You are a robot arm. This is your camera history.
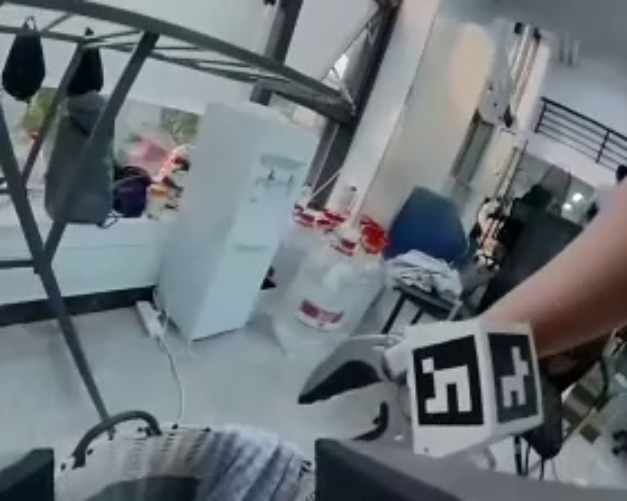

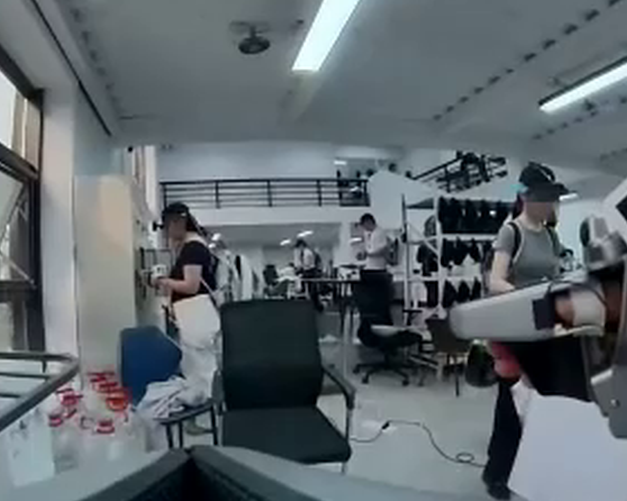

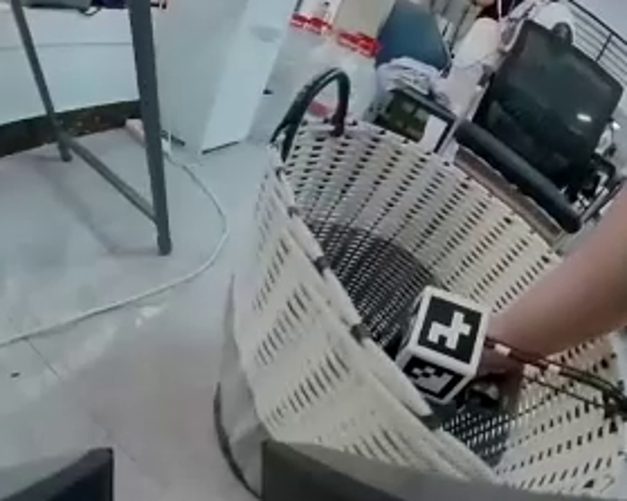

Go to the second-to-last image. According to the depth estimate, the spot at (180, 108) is 123.8 in from the camera.
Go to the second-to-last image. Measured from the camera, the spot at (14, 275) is 61.1 in away.
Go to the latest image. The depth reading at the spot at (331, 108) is 49.5 in.
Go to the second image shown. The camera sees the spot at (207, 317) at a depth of 75.9 in.
